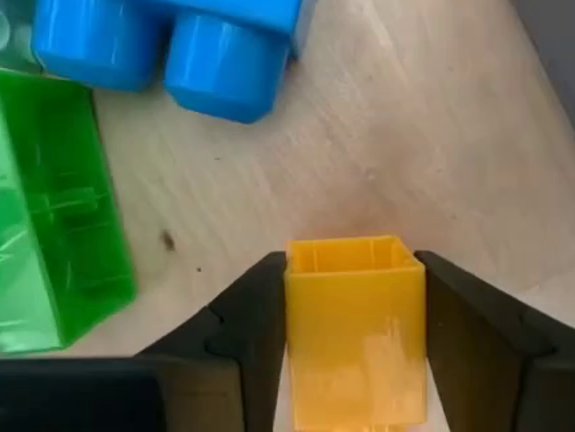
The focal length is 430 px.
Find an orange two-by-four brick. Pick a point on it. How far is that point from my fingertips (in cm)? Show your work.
Where the fingertips would meet: at (348, 267), depth ≈ 10.9 cm
Orange two-by-four brick: at (353, 278), depth ≈ 9.2 cm
Ahead = object depth - fingertip depth = 9.2 - 10.9 = -1.7 cm
Right of the fingertips ≈ -0.1 cm
Down from the fingertips ≈ -0.1 cm
Total distance = sqrt(ahead^2 + right^2 + down^2) = sqrt((-1.7)^2 + (-0.1)^2 + (-0.1)^2) = 1.7 cm
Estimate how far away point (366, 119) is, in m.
0.118
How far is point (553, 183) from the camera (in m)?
0.118
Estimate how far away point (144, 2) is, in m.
0.090
